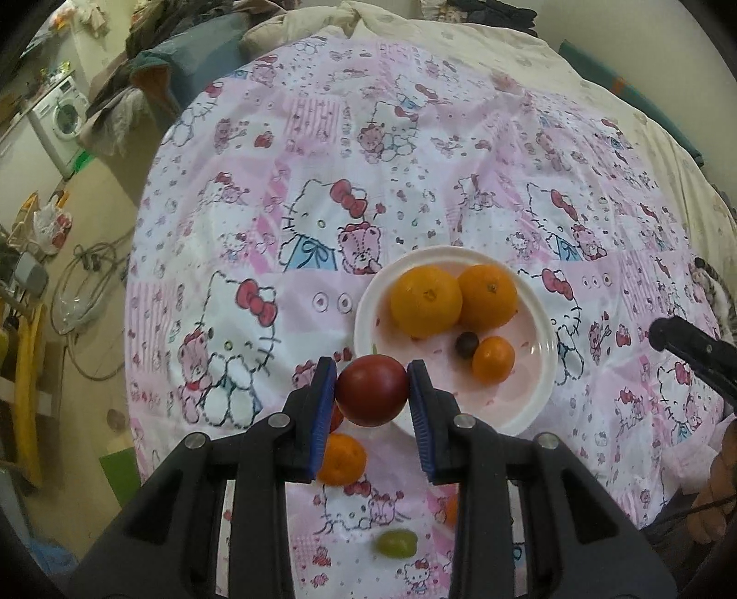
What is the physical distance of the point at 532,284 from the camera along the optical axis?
0.282 metres

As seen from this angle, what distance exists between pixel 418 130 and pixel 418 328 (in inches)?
12.39

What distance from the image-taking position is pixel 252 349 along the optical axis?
0.220 metres

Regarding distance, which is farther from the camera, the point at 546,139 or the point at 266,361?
the point at 546,139

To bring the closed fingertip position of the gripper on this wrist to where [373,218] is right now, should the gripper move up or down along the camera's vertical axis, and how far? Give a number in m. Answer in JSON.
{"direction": "up", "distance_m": 0.119}

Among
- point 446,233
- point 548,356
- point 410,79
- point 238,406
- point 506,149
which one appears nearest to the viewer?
point 238,406

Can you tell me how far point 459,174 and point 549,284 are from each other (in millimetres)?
180

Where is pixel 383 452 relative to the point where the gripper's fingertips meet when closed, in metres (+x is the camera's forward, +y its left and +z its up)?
(0.079, -0.012, -0.094)

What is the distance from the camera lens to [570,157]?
394mm

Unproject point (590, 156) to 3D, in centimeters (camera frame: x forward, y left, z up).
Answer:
(41.6, -47.5, 29.9)

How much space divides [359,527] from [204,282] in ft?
0.844

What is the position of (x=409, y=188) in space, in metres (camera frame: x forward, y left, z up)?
(0.316, -0.046, 0.126)

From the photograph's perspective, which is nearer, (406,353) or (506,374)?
(506,374)

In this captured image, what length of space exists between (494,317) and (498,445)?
0.621 feet

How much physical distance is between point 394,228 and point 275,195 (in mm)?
144

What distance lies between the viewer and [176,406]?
19.4 cm

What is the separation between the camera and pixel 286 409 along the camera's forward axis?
0.085 m

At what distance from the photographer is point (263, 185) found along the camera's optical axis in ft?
1.010

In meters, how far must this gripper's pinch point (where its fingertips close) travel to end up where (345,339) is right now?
0.114

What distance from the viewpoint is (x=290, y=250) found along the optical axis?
27.1cm

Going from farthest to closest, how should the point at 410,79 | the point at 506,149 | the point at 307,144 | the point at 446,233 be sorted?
1. the point at 410,79
2. the point at 506,149
3. the point at 307,144
4. the point at 446,233

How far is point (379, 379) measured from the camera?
10.9 centimetres

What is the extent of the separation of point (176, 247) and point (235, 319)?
138mm

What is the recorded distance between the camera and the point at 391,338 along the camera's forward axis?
0.254 meters

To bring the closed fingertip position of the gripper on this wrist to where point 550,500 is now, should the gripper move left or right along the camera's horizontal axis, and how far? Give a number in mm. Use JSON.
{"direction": "right", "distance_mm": 41}

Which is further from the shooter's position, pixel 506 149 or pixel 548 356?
pixel 506 149

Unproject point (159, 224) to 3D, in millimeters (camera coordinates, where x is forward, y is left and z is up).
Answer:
(266, 254, 87)
